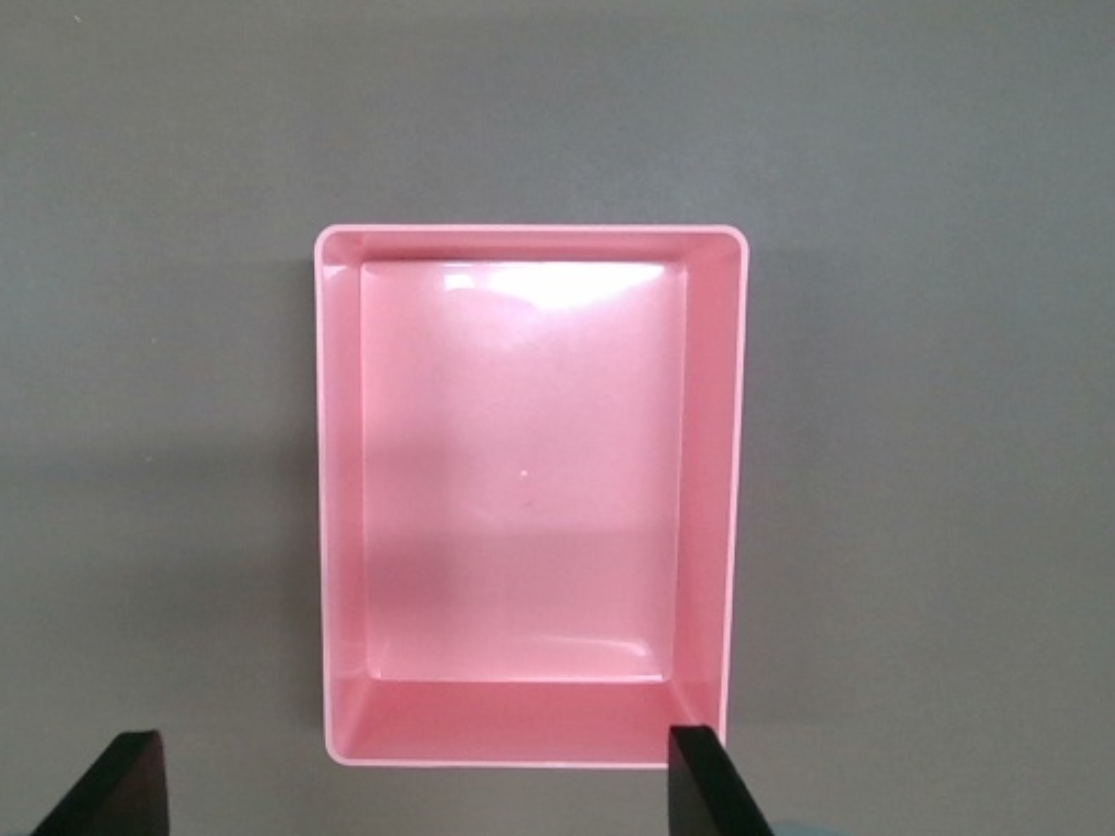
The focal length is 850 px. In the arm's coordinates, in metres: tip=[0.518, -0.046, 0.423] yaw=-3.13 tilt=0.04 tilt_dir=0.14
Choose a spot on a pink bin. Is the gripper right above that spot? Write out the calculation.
Pink bin: at (528, 386)
Going straight down, the gripper lands at: (477, 444)
Gap right in the picture ≈ 0.035 m
Gap up in the picture ≈ 0.041 m
Picture right, in the arm's axes = (cos(yaw), sin(yaw)) = (cos(-3.13), sin(-3.13)) = (-1.000, -0.012)
Picture up, in the arm's axes = (-sin(yaw), cos(yaw)) = (0.012, -1.000)
Move = gap right · picture right + gap up · picture up = 0.035 · (-1.000, -0.012) + 0.041 · (0.012, -1.000) = (-0.035, -0.041) m
Goal = tip + move = (0.518, -0.046) + (-0.035, -0.041) = (0.483, -0.087) m
Length of the move = √((-0.035)² + (-0.041)²) = 0.054 m
Lined up (within 0.02 m)? 0.054 ≥ 0.02, so no
